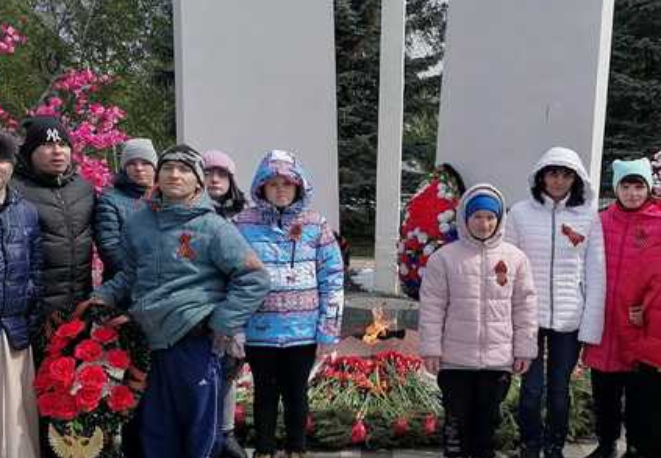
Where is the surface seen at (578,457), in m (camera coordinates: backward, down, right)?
(-3.59, 1.26, 1.38)

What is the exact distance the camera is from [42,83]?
68.2 ft

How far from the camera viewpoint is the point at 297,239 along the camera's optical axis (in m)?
2.97

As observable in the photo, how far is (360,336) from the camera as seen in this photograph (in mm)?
4778

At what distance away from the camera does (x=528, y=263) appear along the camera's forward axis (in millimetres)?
3090

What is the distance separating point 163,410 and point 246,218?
0.92m

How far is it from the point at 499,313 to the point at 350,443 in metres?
1.23

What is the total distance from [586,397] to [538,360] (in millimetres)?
1086

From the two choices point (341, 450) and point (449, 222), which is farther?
point (449, 222)

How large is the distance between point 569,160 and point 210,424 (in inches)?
81.1

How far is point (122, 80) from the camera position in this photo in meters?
21.1

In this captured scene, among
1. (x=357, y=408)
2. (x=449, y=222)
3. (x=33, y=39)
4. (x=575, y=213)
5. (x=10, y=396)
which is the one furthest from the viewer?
(x=33, y=39)

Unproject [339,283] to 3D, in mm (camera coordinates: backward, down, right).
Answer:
(-3035, 252, 44)

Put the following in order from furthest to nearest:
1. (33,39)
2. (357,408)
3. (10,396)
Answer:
(33,39), (357,408), (10,396)

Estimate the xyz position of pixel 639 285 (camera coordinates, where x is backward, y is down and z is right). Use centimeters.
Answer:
(-292, 25, 138)

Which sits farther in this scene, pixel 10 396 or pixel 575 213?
pixel 575 213

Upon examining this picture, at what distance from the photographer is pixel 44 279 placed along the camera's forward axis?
9.28 ft

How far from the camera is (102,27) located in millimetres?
21159

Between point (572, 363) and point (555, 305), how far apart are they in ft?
1.09

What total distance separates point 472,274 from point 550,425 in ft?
3.27

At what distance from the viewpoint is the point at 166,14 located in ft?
68.7

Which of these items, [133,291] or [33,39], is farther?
[33,39]

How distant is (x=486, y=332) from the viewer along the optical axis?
2.96m
